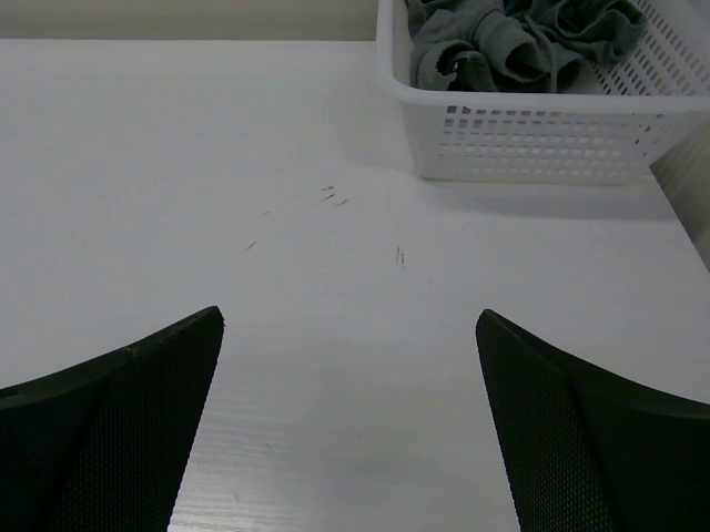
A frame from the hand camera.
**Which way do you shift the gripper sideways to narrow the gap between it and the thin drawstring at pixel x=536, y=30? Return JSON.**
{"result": "right"}

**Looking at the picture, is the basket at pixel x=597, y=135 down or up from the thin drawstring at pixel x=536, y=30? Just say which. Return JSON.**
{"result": "down"}

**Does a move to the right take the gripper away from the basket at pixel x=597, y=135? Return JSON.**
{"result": false}

